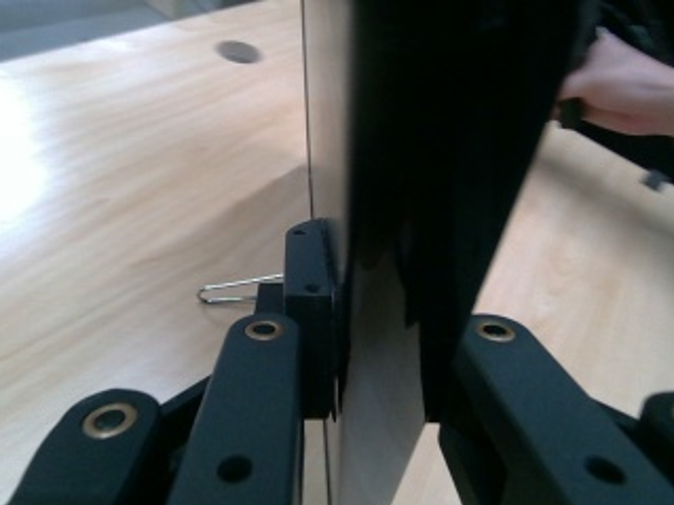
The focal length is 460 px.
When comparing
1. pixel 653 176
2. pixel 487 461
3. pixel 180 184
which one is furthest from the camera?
pixel 653 176

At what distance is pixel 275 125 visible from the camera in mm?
418

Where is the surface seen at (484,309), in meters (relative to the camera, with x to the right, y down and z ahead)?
(0.106, 0.041, 0.340)

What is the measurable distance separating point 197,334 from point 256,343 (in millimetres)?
203

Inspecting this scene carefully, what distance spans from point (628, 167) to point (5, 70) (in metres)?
0.649

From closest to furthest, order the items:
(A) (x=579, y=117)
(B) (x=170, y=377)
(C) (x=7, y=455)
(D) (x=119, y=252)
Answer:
1. (C) (x=7, y=455)
2. (B) (x=170, y=377)
3. (D) (x=119, y=252)
4. (A) (x=579, y=117)

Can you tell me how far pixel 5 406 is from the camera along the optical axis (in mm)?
206

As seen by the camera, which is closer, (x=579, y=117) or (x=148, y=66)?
(x=148, y=66)

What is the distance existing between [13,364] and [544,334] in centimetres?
33.5

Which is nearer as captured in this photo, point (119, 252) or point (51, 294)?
point (51, 294)

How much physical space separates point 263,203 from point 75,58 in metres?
0.240

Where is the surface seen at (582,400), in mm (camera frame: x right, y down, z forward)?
(32, 20, 63)

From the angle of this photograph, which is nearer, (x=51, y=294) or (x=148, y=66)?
(x=51, y=294)

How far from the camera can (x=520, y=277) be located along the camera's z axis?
0.374 metres

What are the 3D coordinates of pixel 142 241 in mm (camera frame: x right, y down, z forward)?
(-128, -7, 291)

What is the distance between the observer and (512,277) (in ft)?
1.218

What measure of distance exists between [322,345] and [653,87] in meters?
0.463

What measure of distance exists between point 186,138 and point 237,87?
102mm

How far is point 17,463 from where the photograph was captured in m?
0.193

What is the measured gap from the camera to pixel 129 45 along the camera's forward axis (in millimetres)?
441

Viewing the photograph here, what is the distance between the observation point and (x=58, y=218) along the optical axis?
11.18 inches

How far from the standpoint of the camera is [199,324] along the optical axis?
26.5 cm

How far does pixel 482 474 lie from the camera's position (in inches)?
2.83
